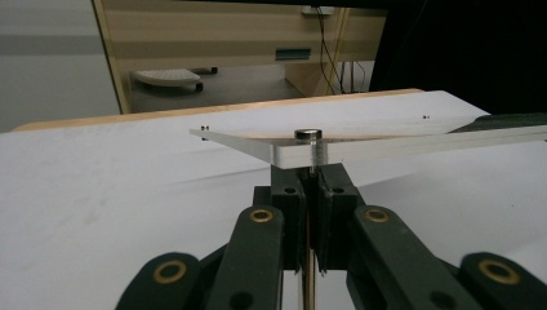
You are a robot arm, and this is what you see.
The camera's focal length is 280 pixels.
- the panel near [388, 145] depth from viewpoint: 8.8 cm.
- the point at [214, 128] camera distance: 40.8 cm.
- camera range to the point at [292, 47]: 146.6 cm.
- farther from camera (the point at [515, 229] vs the point at [181, 115]): The point at [181, 115].
